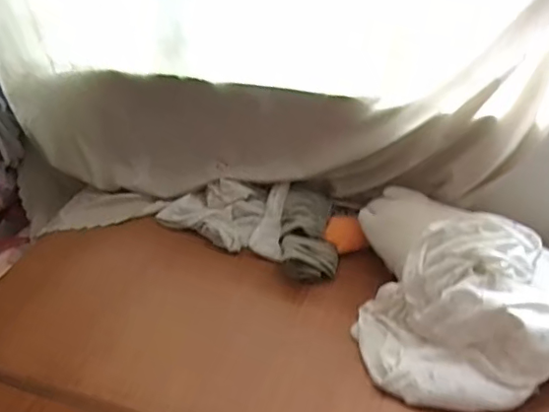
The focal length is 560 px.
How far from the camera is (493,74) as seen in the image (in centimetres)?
112.8

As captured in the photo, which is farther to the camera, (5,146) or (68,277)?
(5,146)

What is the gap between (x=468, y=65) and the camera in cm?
114.2

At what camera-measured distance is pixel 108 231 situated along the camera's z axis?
1.450 meters

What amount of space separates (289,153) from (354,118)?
19.7 cm

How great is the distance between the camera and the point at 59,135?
1.553 m

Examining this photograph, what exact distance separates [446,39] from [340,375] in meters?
0.710

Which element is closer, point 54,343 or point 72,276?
point 54,343

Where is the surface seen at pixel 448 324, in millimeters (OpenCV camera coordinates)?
(326, 222, 1043)

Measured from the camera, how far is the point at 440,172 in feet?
4.150

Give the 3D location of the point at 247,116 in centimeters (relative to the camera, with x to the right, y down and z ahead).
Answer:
(-6.7, -22.6, 141.1)

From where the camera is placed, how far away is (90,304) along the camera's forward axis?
1.245 metres

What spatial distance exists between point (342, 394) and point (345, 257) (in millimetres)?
383

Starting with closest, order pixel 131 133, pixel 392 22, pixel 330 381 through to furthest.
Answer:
pixel 330 381 → pixel 392 22 → pixel 131 133

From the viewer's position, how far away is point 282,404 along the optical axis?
1016 millimetres

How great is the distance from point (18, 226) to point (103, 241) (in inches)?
17.55

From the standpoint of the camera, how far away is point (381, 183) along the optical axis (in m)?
1.329

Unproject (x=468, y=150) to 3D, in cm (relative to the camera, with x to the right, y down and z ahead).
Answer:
(42.4, -12.2, 121.6)

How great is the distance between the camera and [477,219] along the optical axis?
44.78 inches

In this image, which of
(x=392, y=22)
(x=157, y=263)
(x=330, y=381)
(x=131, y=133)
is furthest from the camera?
(x=131, y=133)

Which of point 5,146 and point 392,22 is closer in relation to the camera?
point 392,22

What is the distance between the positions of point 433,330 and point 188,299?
0.530 m

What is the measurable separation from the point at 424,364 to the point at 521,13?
68.1 centimetres
